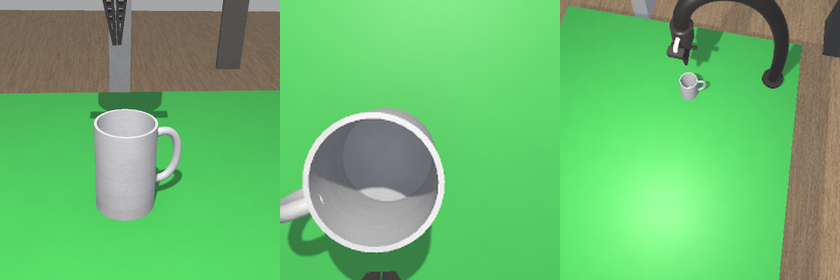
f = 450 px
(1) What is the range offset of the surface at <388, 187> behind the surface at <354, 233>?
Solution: 89 mm
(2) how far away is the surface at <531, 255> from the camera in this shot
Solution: 336 mm
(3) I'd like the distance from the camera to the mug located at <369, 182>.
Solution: 327 mm
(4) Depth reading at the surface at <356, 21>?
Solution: 321 mm
